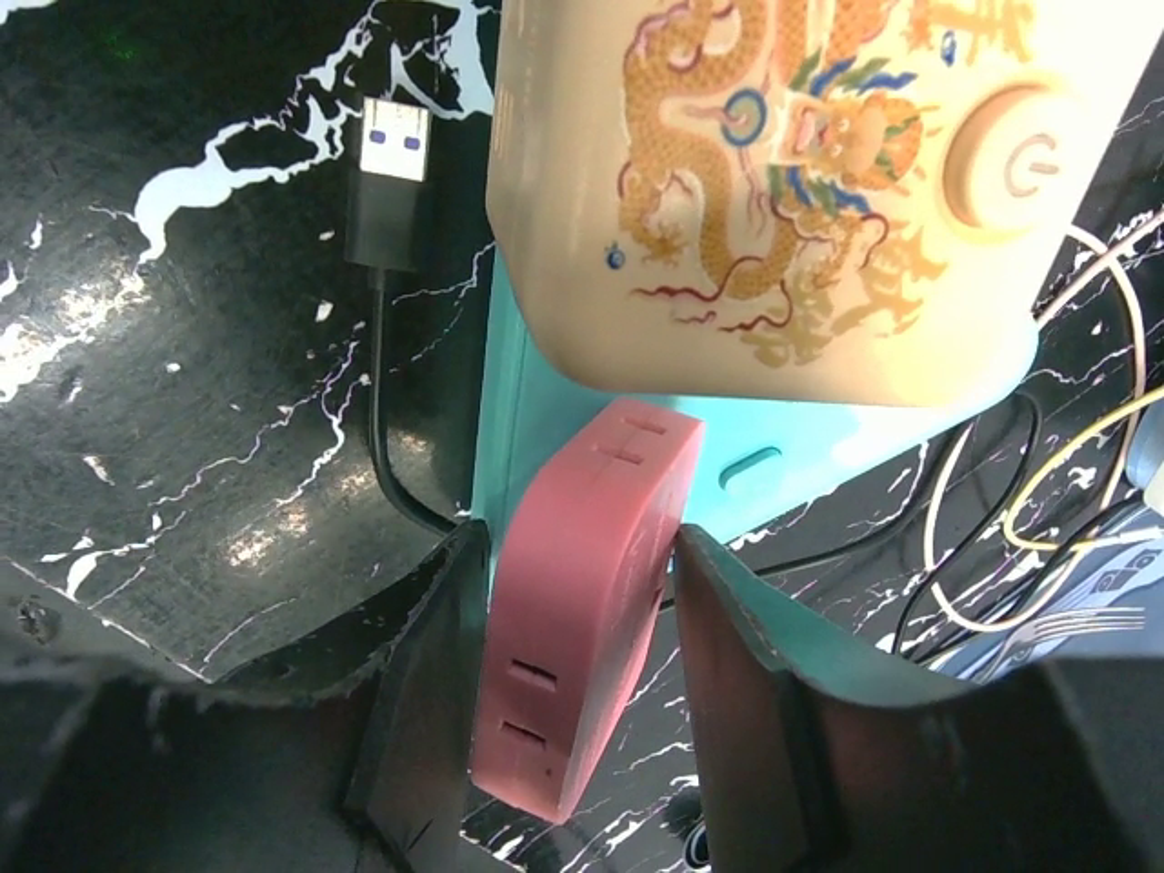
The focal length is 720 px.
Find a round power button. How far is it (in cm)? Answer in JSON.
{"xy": [1008, 164], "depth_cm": 7.1}
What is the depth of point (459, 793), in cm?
11.8
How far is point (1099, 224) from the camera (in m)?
0.222
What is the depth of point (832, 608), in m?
0.275
